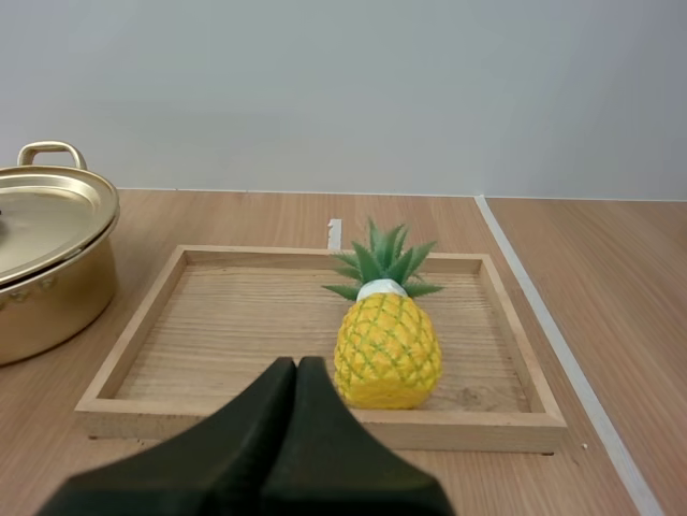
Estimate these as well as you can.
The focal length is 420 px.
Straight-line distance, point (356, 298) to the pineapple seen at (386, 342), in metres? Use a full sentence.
The distance from point (356, 298) to the pineapple seen at (386, 342) is 0.064 metres.
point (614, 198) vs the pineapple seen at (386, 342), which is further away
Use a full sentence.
Depth comparison of point (614, 198) and the pineapple seen at (386, 342): the farther is point (614, 198).
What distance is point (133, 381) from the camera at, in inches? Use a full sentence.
The depth of point (133, 381) is 10.0 inches.
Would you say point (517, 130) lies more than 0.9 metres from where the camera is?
no
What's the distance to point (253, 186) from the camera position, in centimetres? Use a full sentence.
Point (253, 186) is at a depth of 48.1 centimetres.
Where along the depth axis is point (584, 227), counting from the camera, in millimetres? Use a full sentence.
Point (584, 227) is at a depth of 431 millimetres.
